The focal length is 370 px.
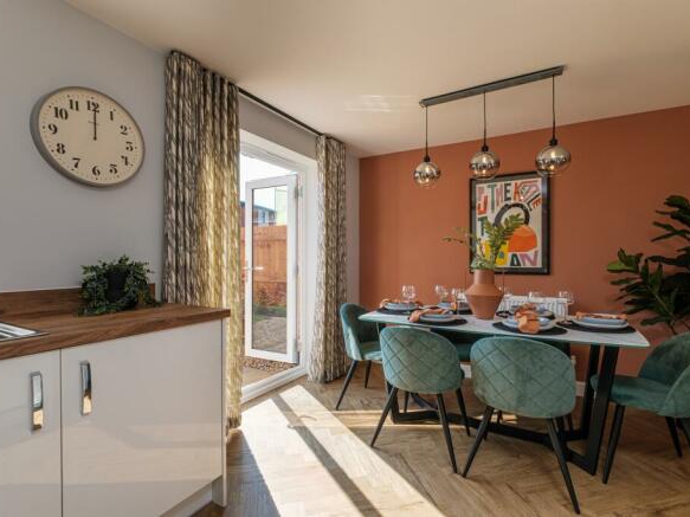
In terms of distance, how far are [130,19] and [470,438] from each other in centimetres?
325

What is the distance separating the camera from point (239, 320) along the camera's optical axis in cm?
270

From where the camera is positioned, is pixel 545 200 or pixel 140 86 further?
pixel 545 200

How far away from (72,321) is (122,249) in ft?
1.97

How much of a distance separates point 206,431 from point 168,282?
89 centimetres

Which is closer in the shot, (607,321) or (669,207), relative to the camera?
(607,321)

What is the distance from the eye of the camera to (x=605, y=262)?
3272 millimetres

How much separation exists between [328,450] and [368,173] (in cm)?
316

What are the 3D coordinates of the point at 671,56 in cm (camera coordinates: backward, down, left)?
(-225, -126, -203)

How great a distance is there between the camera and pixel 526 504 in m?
1.86

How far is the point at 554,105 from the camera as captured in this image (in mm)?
2992

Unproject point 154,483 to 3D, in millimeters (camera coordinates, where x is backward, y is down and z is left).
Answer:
(-1589, 961, 813)

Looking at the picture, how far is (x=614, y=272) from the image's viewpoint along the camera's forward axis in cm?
299

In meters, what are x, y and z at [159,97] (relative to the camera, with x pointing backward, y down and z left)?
(-2.25, -0.97, 1.12)

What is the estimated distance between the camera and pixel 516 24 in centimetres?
194

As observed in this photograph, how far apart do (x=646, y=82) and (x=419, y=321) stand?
2.37 metres

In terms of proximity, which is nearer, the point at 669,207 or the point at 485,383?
the point at 485,383

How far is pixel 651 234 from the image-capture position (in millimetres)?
3108

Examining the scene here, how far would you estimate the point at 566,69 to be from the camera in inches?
94.8

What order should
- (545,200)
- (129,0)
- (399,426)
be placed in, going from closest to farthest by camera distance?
(129,0)
(399,426)
(545,200)

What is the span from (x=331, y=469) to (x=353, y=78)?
8.32 feet

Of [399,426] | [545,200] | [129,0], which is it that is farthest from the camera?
[545,200]

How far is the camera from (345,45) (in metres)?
2.16
